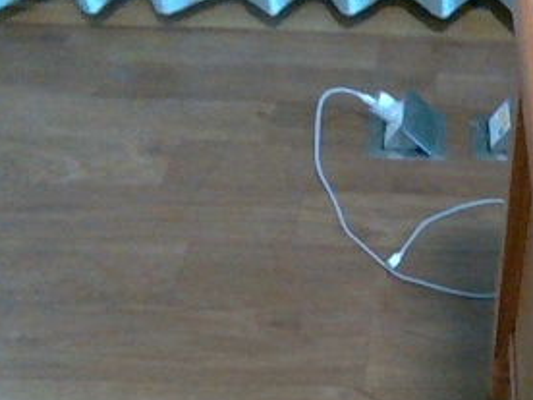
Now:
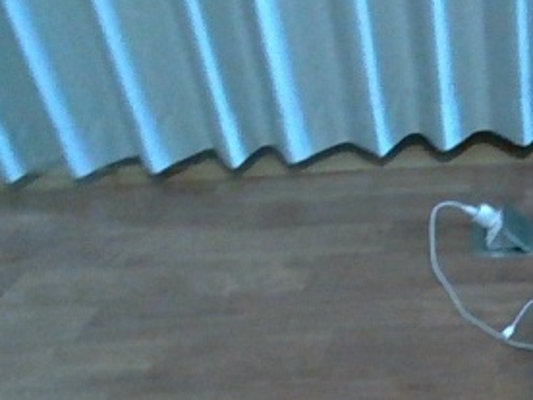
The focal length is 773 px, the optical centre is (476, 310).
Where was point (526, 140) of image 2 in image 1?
[444, 10]
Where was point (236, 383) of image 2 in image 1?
[66, 305]
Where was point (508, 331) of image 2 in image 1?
[395, 259]
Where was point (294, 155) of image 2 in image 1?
[166, 3]
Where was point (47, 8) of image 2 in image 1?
out of view
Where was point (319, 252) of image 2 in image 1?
[185, 135]
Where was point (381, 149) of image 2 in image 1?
[272, 5]
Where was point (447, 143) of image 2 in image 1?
[351, 6]
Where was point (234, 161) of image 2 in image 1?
[90, 4]
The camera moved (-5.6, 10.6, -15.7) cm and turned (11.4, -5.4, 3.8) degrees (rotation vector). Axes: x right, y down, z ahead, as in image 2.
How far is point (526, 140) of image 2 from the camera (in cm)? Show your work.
In image 1: (444, 10)
Lens distortion: small
With the camera's turn undone = (444, 10) rotated by (-11.4, 5.4, -3.8) degrees = (503, 177)
Disparity in y = 177 − 140 = 37 px
Pixels from centre = 177 − 310 = -133 px
Depth = (focal length × move down − pixels from centre × move ahead) / disparity = (773 × 10.6 − (-133) × (-15.7)) / 37 = (8193.8 − 2088.1) / 37 = 6105.7 / 37 = 165.0 cm
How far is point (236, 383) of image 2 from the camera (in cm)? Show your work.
In image 1: (66, 305)
Lens distortion: small
With the camera's turn undone = (66, 305) rotated by (-11.4, 5.4, -3.8) degrees = (153, 482)
Disparity in y = 482 − 383 = 99 px
Pixels from centre = 482 − 310 = 172 px
Depth = (focal length × move down − pixels from centre × move ahead) / disparity = (773 × 10.6 − 172 × (-15.7)) / 99 = (8193.8 − (-2700.4)) / 99 = 10894.2 / 99 = 110.0 cm
